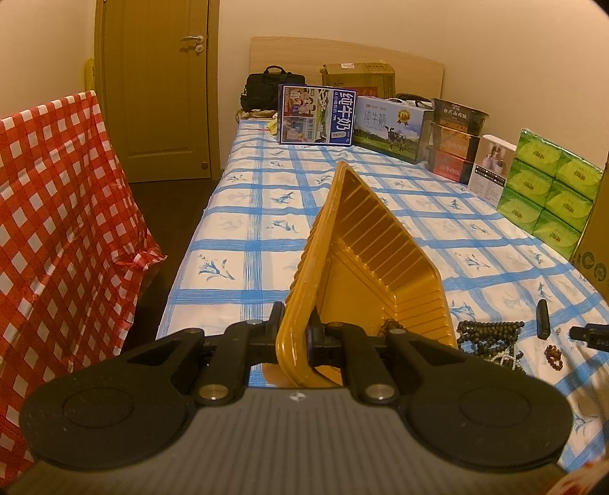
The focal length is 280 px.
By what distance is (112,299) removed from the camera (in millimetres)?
626

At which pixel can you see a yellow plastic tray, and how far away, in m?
(365, 244), 0.347 m

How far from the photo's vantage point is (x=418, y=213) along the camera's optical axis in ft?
1.922

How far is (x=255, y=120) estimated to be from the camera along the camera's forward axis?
1352 millimetres

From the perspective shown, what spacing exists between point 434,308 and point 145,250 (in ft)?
2.527

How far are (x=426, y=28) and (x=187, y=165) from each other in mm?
1987

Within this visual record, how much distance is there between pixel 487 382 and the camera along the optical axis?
5.1 cm

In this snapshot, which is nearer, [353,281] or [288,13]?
[353,281]

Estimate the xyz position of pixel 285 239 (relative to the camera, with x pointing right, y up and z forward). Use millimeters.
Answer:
(-19, 3, 461)

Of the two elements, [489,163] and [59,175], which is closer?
[59,175]

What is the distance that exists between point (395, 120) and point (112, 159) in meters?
0.914

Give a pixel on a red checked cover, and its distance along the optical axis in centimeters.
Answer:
(57,229), 40.1 centimeters

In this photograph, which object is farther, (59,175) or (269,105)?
(269,105)

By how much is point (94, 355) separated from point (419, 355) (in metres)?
0.673

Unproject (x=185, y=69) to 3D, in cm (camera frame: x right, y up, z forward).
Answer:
(-72.7, 112.2, 150.4)

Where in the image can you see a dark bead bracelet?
(390, 326)

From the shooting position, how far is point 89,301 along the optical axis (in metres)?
0.508

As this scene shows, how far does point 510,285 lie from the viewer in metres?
0.387

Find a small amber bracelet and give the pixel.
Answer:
[554,357]

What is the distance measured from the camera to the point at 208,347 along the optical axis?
0.083 meters

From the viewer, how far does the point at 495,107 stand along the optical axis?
3.972 feet
